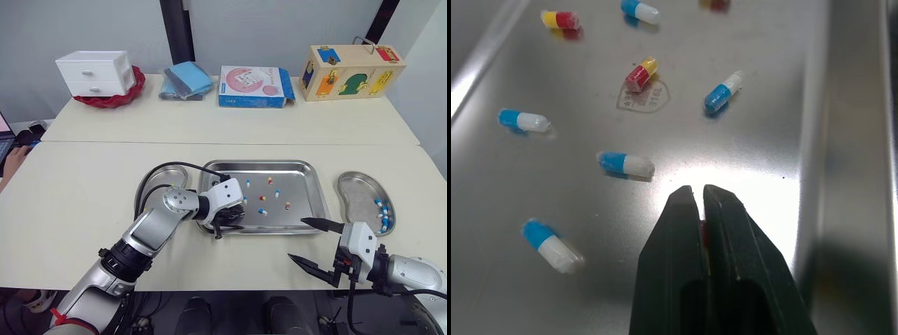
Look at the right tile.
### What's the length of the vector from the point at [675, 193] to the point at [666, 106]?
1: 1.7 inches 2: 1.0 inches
1

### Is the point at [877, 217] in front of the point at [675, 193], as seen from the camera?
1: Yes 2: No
1

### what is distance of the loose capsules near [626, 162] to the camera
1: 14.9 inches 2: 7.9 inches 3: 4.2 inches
3

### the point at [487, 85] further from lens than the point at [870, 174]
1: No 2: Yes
2

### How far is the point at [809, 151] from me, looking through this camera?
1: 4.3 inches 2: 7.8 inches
1

